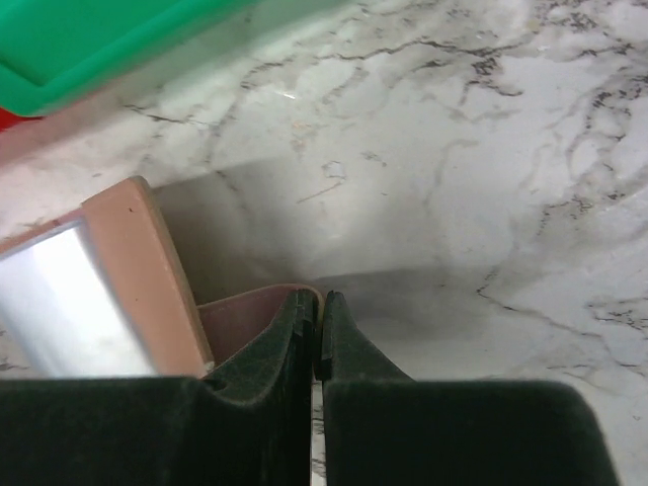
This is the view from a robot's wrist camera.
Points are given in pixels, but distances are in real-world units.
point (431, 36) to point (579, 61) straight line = 3.7 cm
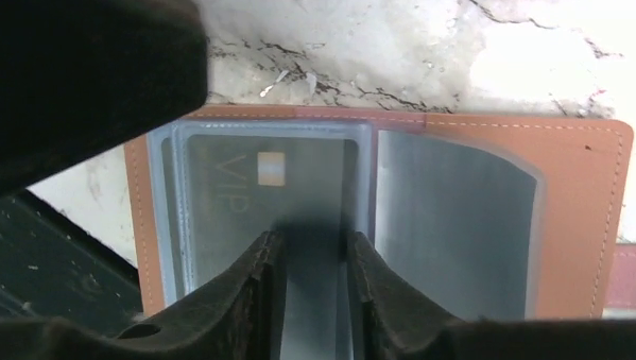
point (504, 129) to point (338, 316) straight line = 8.2 cm
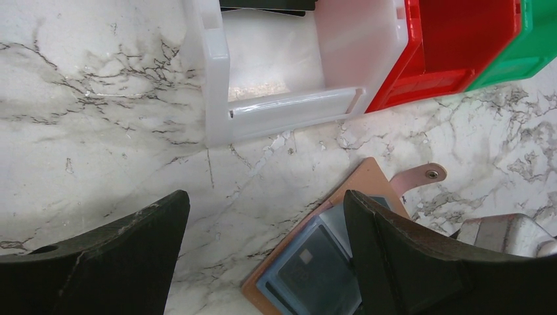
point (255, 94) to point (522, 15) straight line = 21.0 cm
